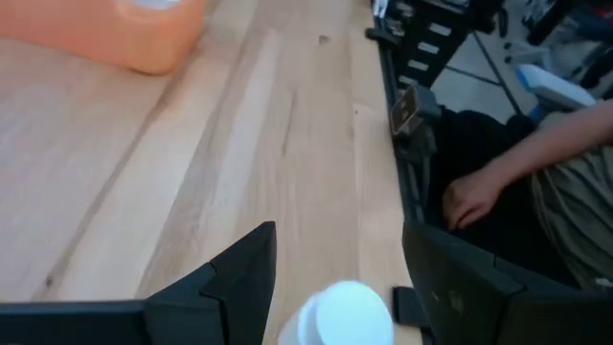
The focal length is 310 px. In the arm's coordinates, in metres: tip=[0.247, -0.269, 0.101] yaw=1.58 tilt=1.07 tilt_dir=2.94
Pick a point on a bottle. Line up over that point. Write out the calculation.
Bottle: pixel (340, 314)
Where the gripper would land: (264, 313)
Offset right in the image ≈ 0.013 m
Offset up in the image ≈ -0.020 m
Image right, in the arm's axes = (cos(yaw), sin(yaw)) = (cos(1.58), sin(1.58)) = (-0.009, 1.000)
Image up, in the arm's axes = (-sin(yaw), cos(yaw)) = (-1.000, -0.009)
Move = offset right × image right + offset up × image up = 0.013 × (-0.009, 1.000) + (-0.020) × (-1.000, -0.009) = (0.020, 0.013) m
Goal = tip + move = (0.247, -0.269) + (0.020, 0.013) = (0.267, -0.256) m
Distance to move = √(0.020² + 0.013²) = 0.024 m
Lined up before the move (within 0.02 m)? 0.024 ≥ 0.02, so no
